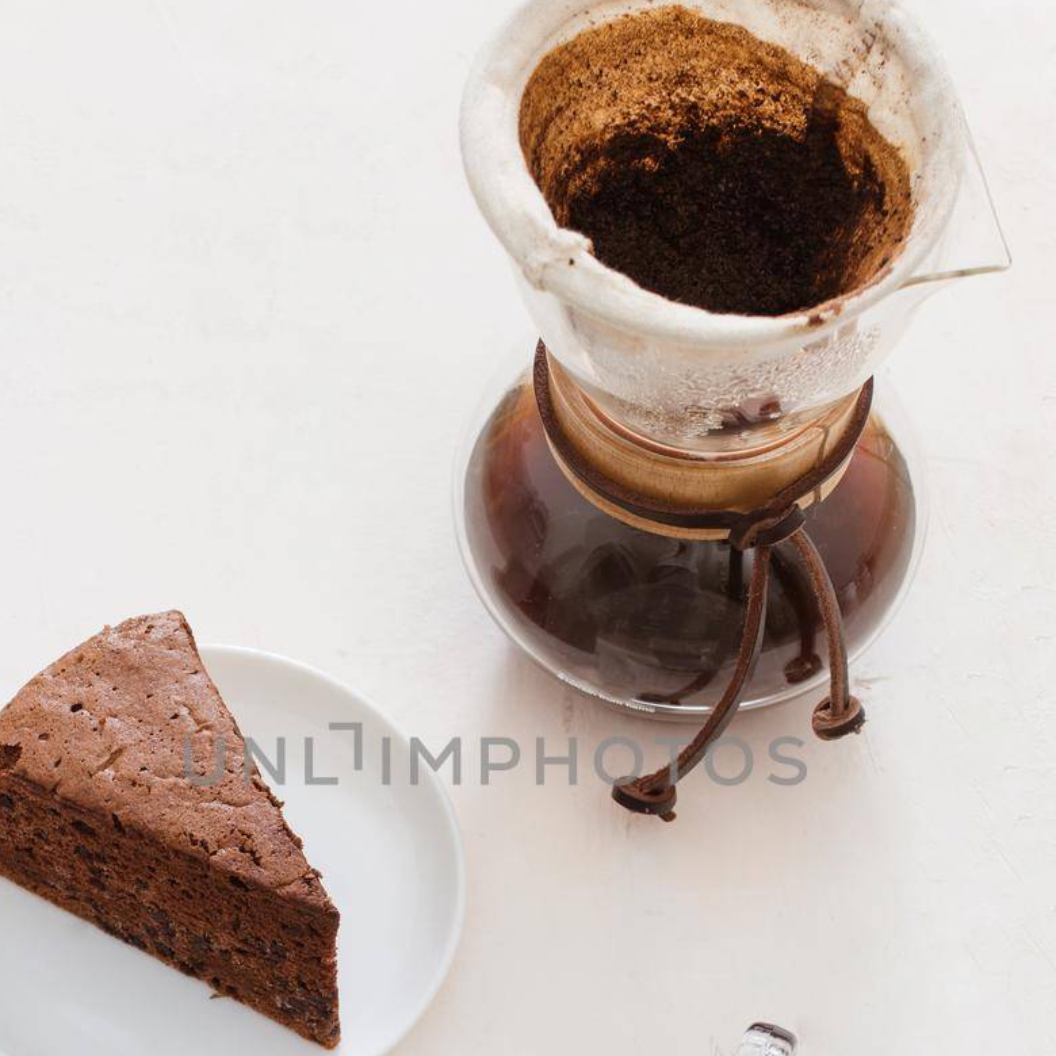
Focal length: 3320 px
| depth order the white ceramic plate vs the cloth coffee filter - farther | the white ceramic plate |
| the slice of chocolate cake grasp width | 59 mm |
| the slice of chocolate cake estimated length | 112 mm |
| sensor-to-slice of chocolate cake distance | 787 mm |
